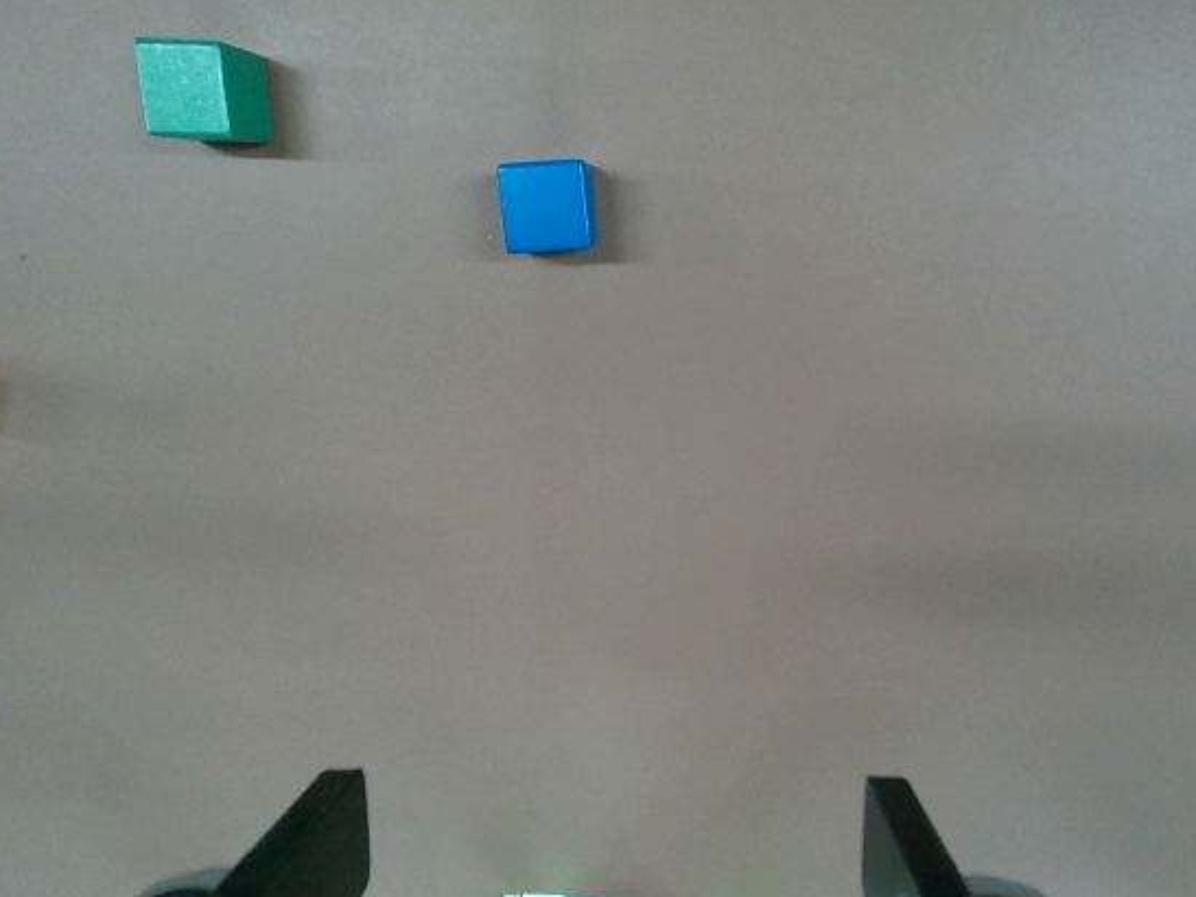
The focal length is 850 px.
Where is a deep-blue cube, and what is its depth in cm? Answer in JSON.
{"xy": [547, 193], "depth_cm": 48.4}
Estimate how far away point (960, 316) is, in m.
0.55
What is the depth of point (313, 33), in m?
0.50
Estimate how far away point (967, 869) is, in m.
0.68
